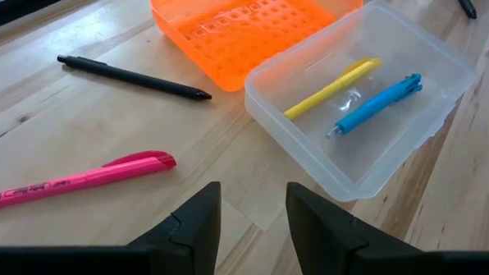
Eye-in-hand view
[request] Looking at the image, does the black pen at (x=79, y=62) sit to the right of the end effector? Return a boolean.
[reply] False
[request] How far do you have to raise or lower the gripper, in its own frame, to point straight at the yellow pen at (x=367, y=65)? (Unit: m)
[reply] Up 0.044 m.
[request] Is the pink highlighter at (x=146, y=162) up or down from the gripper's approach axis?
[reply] Down.
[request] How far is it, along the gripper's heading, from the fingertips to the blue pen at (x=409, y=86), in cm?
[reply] 18.2 cm.
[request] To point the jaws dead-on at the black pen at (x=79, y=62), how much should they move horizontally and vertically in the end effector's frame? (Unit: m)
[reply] Left 0.151 m, then up 0.048 m.
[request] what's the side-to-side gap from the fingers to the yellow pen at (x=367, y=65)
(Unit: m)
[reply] Right 0.131 m.
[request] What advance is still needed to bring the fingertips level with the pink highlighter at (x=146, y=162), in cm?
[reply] 8.6 cm.
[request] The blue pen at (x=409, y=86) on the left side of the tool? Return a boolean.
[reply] False
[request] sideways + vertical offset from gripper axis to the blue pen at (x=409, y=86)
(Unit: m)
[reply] Right 0.171 m, then up 0.024 m.
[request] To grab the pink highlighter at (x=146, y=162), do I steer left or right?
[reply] Left.
